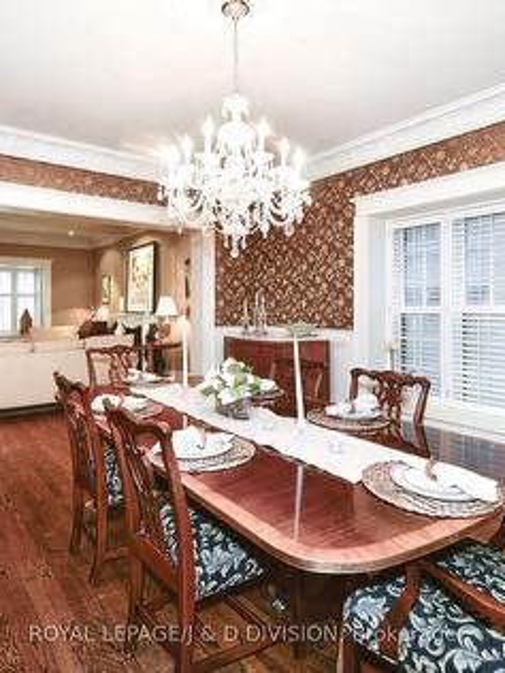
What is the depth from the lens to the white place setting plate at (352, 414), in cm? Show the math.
Edges: (324, 411), (380, 414)
Physical size across the line of sight ≈ 26.4 cm
Size in the image = √((380 − 324)² + (414 − 411)²) = 56 px
Focal length ≈ 470 px
Distance = focal length × physical size / size in the image = 470 × 26.4 / 56 = 221.6 cm
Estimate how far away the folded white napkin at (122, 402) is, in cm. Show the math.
Edges: (91, 403), (147, 401)
Physical size across the line of sight ≈ 28.2 cm
Size in the image = √((147 − 91)² + (403 − 401)²) = 56 px
Distance = focal length × physical size / size in the image = 470 × 28.2 / 56 = 236.7 cm
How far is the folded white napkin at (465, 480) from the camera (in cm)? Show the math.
Edges: (430, 468), (499, 496)
Physical size across the line of sight ≈ 21.1 cm
Size in the image = √((499 − 430)² + (496 − 468)²) = 74 px
Distance = focal length × physical size / size in the image = 470 × 21.1 / 74 = 134.0 cm
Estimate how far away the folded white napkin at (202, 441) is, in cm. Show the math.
Edges: (172, 443), (231, 442)
Physical size across the line of sight ≈ 21.6 cm
Size in the image = √((231 − 172)² + (443 − 442)²) = 59 px
Distance = focal length × physical size / size in the image = 470 × 21.6 / 59 = 172.1 cm
